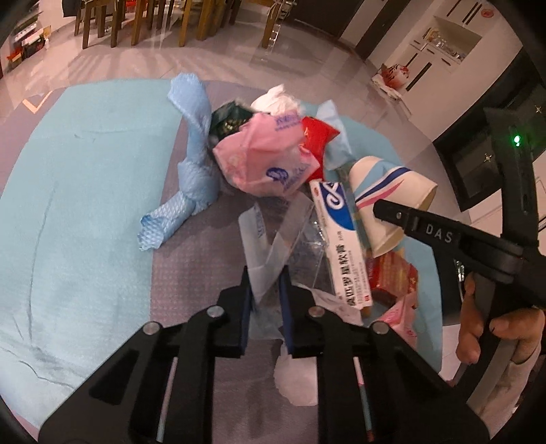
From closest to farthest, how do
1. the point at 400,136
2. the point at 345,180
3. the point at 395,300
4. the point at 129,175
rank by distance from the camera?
the point at 129,175 < the point at 395,300 < the point at 345,180 < the point at 400,136

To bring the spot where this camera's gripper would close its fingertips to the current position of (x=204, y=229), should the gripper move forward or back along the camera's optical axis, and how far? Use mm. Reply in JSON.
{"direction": "forward", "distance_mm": 53}

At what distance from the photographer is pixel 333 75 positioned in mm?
1341

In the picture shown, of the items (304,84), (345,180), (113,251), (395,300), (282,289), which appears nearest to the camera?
(282,289)

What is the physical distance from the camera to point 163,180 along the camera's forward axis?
18.7cm

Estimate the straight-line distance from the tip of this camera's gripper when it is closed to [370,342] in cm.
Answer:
8.1

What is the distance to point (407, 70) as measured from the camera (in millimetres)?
1558

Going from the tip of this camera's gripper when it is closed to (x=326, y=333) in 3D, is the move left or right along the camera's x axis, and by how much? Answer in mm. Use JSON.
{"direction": "right", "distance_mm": 22}

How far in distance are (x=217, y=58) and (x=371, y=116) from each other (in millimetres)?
1072

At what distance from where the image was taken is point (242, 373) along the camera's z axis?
13.9 cm

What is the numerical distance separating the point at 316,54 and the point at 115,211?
7.392ft

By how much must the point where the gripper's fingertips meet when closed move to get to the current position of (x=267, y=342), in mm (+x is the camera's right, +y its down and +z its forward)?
(3, 69, 27)

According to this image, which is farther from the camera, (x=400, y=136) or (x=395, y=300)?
(x=400, y=136)

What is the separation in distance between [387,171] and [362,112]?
4.445ft

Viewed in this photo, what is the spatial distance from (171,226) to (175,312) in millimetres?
73

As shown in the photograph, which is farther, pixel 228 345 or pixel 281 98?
pixel 281 98

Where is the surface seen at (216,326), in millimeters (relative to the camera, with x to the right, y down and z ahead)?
(-18, 40, 70)

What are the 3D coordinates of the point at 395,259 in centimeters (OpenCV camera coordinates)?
(16.2, 4.8, 21.9)

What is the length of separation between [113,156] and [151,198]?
0.250ft

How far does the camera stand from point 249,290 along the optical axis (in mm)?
95

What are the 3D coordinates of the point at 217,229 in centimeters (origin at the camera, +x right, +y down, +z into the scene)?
(-4.3, 0.8, 18.7)

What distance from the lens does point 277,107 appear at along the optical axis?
8.13 inches

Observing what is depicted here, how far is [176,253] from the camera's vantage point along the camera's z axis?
0.17 meters

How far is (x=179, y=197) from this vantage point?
0.17m

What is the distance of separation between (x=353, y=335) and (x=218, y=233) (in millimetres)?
145

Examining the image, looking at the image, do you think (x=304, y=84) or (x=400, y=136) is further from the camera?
(x=400, y=136)

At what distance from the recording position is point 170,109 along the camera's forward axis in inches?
8.86
